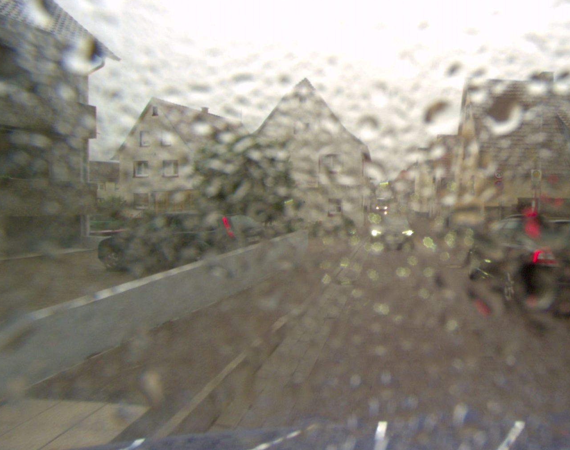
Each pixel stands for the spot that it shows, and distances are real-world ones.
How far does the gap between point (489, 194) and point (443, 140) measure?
2136 centimetres

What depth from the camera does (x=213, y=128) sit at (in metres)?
39.7

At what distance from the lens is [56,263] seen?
46.9 feet

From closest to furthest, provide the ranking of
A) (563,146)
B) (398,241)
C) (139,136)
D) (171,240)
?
(171,240)
(398,241)
(563,146)
(139,136)

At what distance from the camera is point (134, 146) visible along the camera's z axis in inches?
1540

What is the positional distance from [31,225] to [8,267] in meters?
3.29

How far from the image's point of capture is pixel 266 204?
1226cm

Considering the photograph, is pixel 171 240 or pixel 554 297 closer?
pixel 554 297

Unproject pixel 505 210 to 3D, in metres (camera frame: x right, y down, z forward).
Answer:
(12.02, -0.76, 19.95)

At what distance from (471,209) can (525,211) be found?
5601 millimetres

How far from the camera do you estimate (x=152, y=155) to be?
38.1m

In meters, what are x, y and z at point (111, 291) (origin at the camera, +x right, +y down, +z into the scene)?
(-3.37, 1.37, 9.51)

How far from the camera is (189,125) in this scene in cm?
3782

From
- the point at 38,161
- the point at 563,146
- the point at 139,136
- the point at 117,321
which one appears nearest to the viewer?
the point at 117,321

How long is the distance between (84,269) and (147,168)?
27356 millimetres

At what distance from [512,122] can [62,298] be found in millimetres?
24015

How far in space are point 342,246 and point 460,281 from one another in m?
9.59

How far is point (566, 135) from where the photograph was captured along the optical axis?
2153 centimetres

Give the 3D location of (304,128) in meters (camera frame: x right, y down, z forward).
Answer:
(1.52, -6.20, 26.61)

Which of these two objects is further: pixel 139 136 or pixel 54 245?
pixel 139 136

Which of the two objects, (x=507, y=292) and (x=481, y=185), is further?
(x=481, y=185)

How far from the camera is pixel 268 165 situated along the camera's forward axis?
12463mm

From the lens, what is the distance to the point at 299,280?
931 cm
